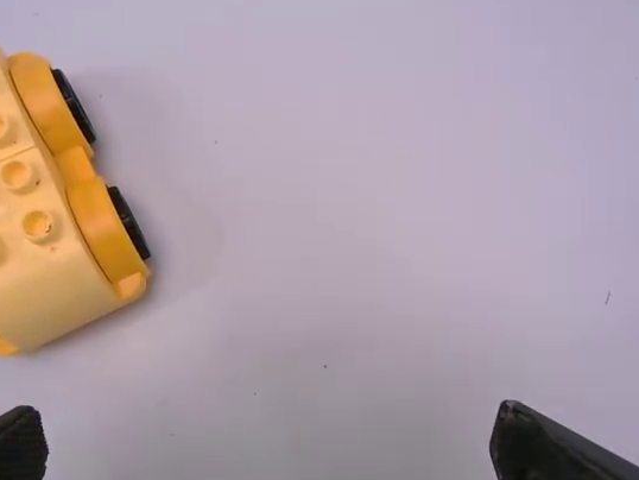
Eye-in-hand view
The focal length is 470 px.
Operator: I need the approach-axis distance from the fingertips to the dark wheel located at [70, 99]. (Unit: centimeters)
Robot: about 9 centimeters
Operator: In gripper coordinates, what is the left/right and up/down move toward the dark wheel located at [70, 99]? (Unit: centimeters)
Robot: left: 6 centimeters and up: 5 centimeters
